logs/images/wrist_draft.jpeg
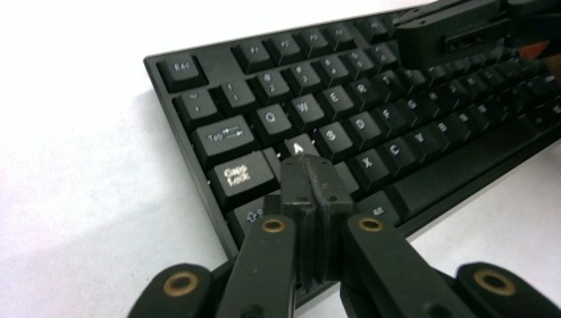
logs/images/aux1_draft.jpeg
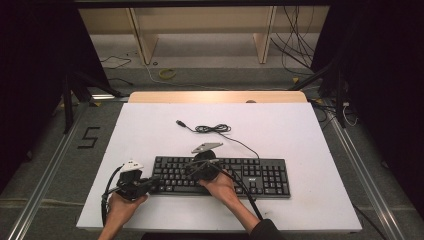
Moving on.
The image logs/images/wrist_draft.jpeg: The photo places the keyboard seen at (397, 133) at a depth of 6.0 inches.
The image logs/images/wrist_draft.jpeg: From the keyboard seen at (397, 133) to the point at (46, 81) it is 7.0 inches.
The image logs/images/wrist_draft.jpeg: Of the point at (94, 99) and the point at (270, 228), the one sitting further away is the point at (94, 99).
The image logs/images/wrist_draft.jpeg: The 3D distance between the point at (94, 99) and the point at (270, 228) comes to 4.8 inches.
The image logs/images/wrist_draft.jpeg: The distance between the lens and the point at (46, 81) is 5.5 inches.
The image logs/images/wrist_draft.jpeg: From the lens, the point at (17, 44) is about 5.7 inches away.
